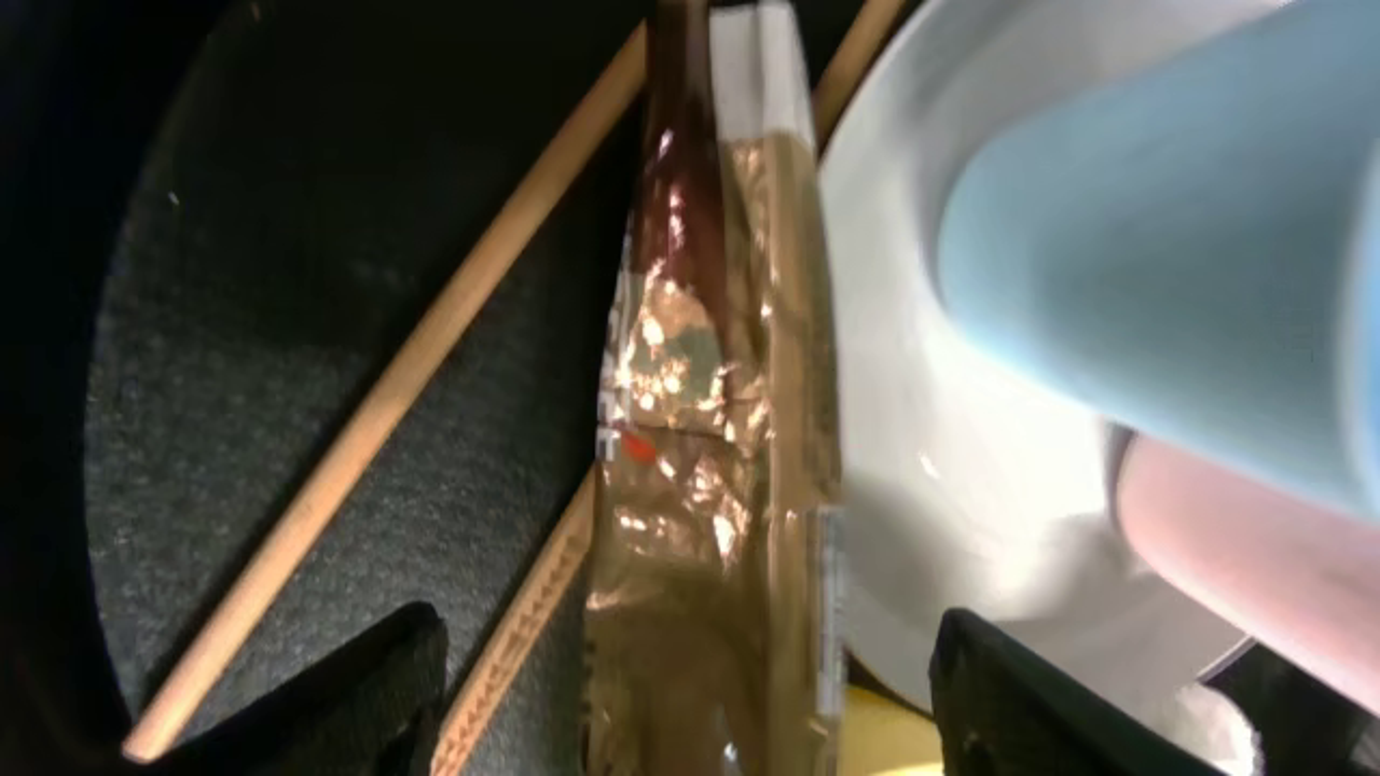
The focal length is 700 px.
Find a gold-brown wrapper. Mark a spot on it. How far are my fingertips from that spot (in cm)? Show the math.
Where the fingertips would meet: pixel (682, 643), depth ≈ 9.5 cm
Gold-brown wrapper: pixel (712, 606), depth ≈ 10.8 cm
Forward = object depth − fingertip depth = 10.8 − 9.5 = 1.3 cm
Right of the fingertips ≈ 0.5 cm
Down from the fingertips ≈ -0.1 cm
Straight-line distance = √(forward² + right² + down²) = √(1.3² + 0.5² + (-0.1)²) = 1.4 cm
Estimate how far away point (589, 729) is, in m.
0.11
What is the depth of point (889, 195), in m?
0.15
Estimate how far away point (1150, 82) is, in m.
0.11
